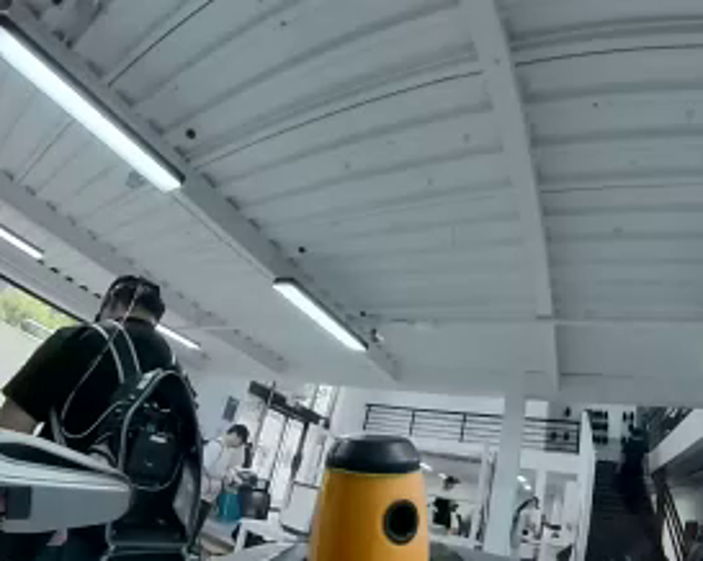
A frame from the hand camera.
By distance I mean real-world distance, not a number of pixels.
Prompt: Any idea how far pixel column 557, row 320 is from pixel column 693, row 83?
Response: 1.70m

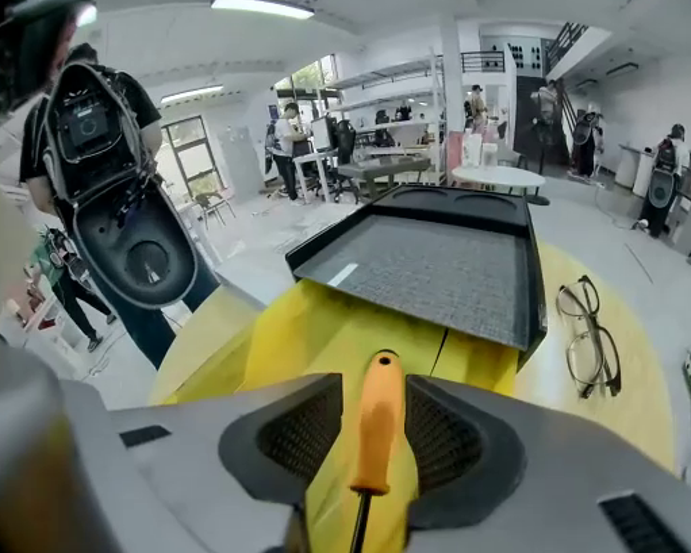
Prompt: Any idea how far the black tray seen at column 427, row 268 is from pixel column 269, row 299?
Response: 0.17m

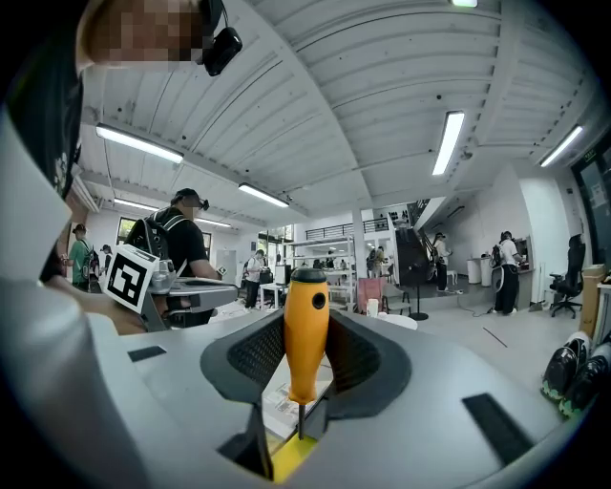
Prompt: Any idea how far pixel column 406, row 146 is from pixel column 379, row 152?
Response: 0.43m

